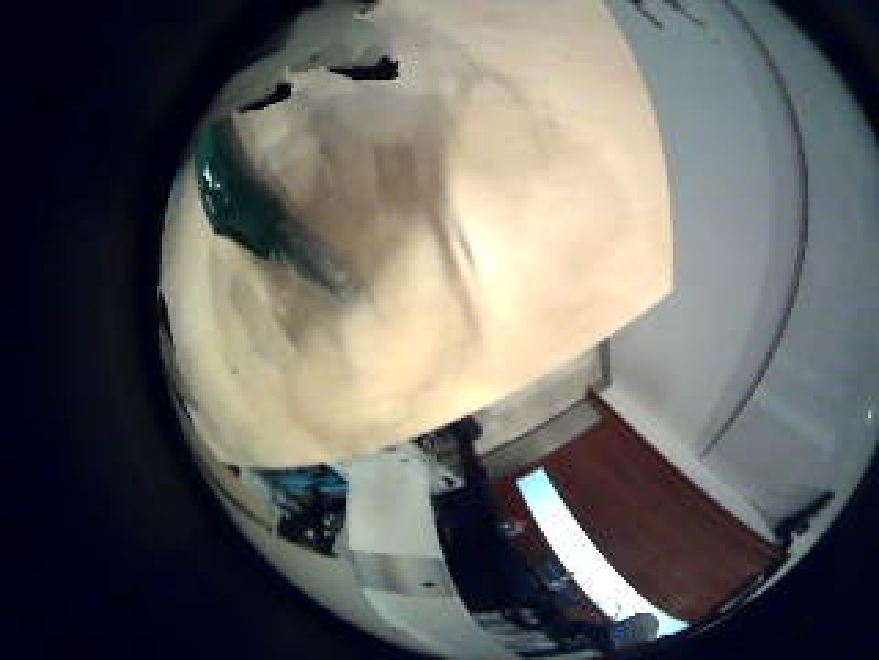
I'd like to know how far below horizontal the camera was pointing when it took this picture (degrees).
63 deg
